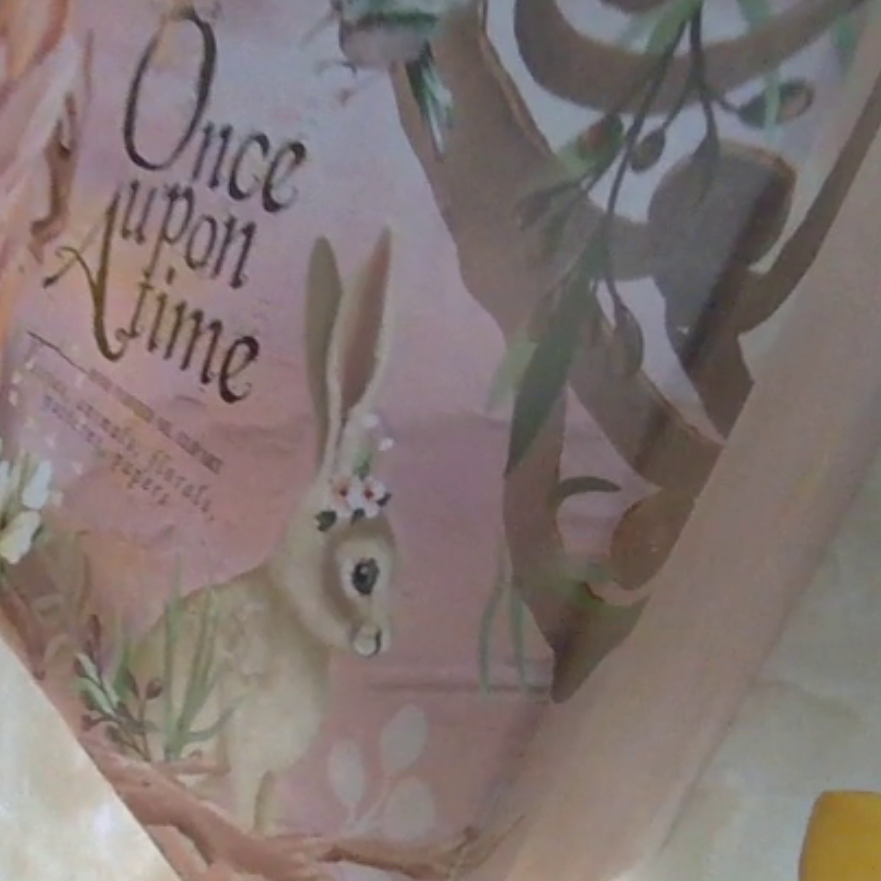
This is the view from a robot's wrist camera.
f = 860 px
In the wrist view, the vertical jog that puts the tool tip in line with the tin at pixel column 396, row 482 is 30 mm up.
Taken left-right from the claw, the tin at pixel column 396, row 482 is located 2 mm right.
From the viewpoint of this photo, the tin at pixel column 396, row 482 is 105 mm away.
